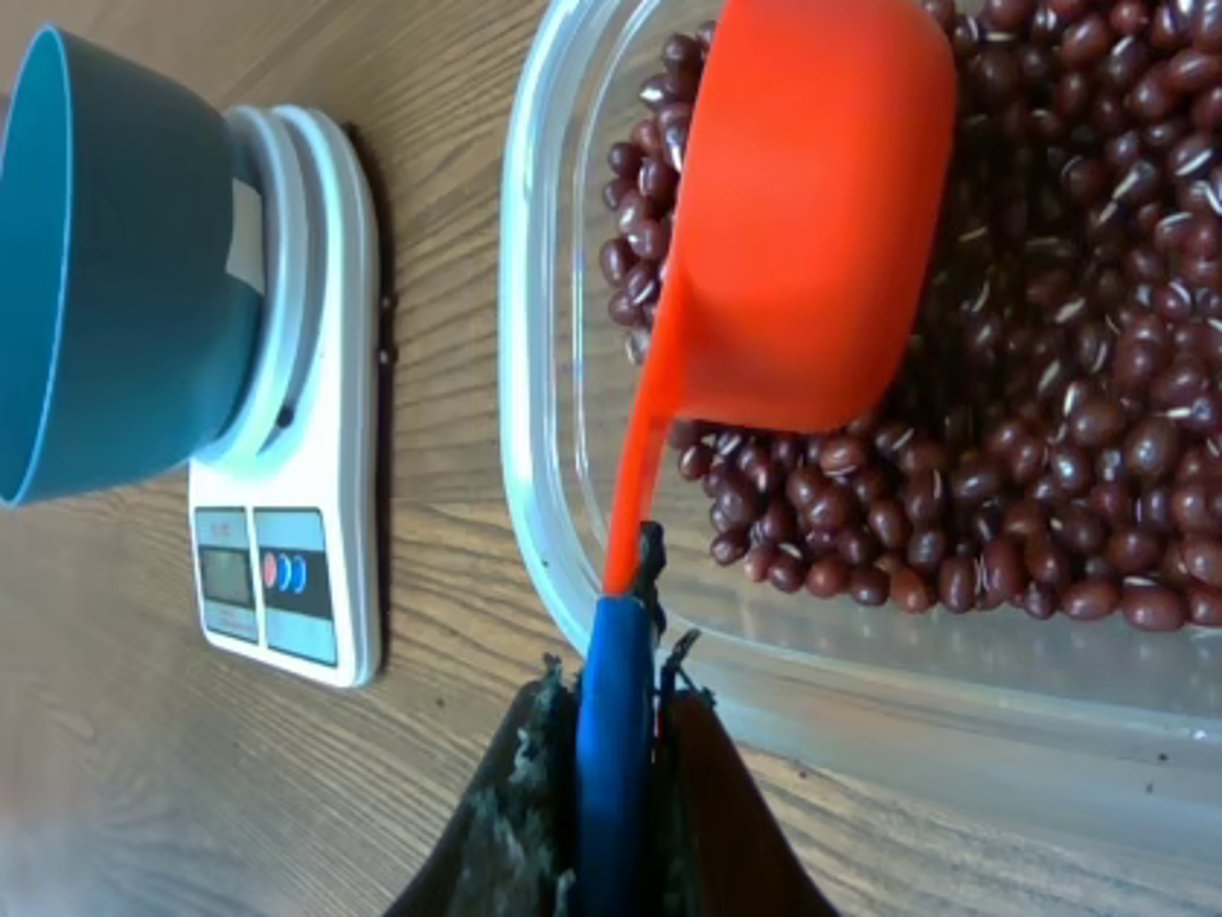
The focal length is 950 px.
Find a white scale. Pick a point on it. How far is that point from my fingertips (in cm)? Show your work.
Where the fingertips would meet: at (642, 736), depth ≈ 9.5 cm
White scale: at (280, 478), depth ≈ 35.0 cm
Forward = object depth - fingertip depth = 35.0 - 9.5 = 25.5 cm
Right of the fingertips ≈ -13.4 cm
Down from the fingertips ≈ -0.2 cm
Straight-line distance = √(forward² + right² + down²) = √(25.5² + (-13.4)² + (-0.2)²) = 28.8 cm
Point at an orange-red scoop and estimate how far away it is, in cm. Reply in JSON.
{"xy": [821, 117], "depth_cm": 10.9}
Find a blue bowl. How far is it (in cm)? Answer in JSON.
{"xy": [123, 280], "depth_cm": 28.0}
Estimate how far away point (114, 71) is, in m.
0.300
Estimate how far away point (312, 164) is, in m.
0.338
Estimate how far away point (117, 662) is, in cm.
58.3
